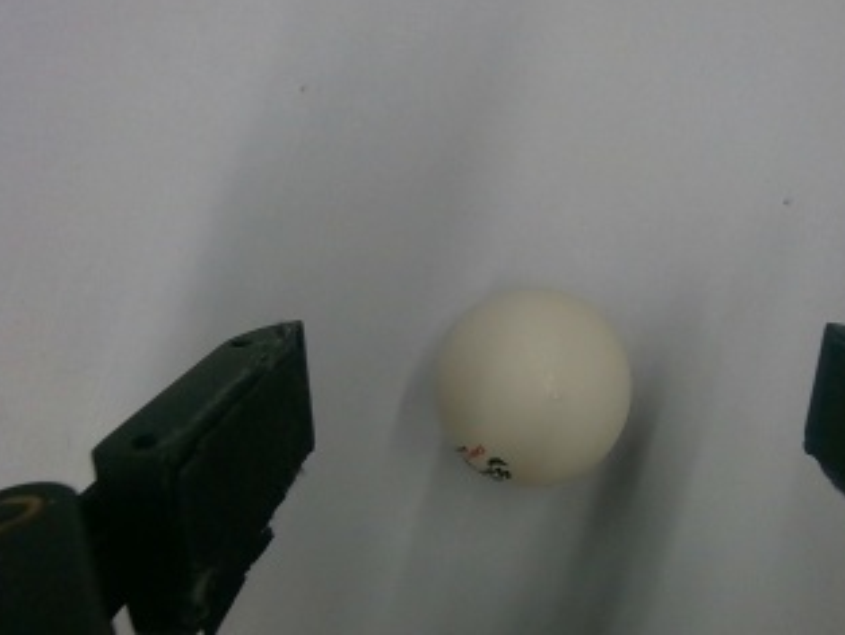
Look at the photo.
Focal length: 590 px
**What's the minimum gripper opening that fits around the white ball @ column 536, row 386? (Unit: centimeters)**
3.8cm

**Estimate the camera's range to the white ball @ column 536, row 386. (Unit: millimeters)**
106mm

